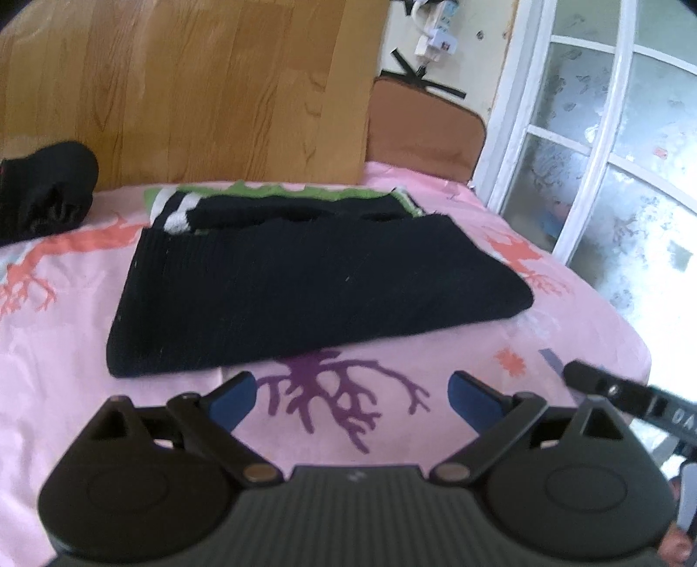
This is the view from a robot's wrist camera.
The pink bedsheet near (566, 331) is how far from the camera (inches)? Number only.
11.8
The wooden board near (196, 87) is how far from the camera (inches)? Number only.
15.1
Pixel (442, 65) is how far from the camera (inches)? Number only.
21.2
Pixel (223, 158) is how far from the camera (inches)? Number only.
18.6
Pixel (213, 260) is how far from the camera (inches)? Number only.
8.7
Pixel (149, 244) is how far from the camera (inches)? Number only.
8.4
